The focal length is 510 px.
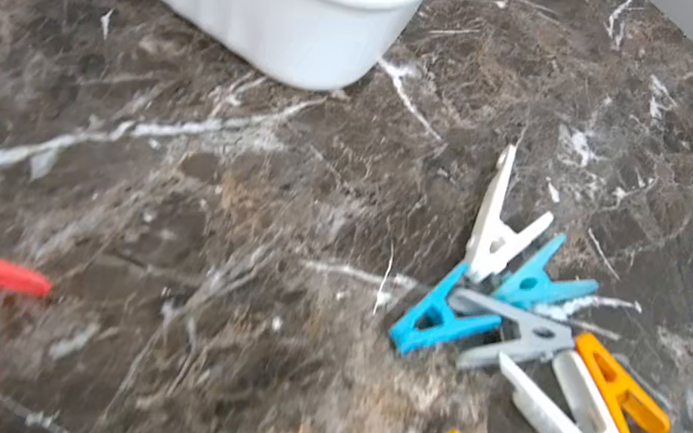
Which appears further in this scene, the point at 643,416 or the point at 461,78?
the point at 461,78

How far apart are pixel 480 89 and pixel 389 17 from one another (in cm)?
10.5

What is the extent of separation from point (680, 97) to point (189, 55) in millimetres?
341

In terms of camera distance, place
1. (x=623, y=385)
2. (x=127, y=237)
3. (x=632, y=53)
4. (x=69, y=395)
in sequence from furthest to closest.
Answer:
(x=632, y=53)
(x=623, y=385)
(x=127, y=237)
(x=69, y=395)

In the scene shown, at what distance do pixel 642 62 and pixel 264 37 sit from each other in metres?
0.298

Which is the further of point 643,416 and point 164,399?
point 643,416

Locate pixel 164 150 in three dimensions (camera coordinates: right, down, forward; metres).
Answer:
(-0.077, -0.026, 0.212)

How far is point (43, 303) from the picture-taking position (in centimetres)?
16.8

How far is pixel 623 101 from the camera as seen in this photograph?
34.5 cm

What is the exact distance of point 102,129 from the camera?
8.14 inches

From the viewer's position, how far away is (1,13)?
21.8 cm

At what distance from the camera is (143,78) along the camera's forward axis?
0.226 meters

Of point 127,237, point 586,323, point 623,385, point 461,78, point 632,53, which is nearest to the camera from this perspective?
point 127,237

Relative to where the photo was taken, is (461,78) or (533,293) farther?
(461,78)

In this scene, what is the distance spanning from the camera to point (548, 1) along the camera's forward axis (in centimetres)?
37.8

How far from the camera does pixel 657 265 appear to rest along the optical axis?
27.8 cm

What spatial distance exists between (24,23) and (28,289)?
0.120 meters

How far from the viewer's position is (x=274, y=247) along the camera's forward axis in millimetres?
207

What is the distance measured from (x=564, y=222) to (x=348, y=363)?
147 millimetres

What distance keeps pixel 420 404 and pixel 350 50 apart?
0.143 metres

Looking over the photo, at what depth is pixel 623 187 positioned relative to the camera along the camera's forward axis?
0.987 feet

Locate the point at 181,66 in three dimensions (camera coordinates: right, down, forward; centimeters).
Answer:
(-7.7, -6.5, 23.6)

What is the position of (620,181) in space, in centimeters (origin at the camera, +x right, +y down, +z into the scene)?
(16.1, -1.9, 30.3)
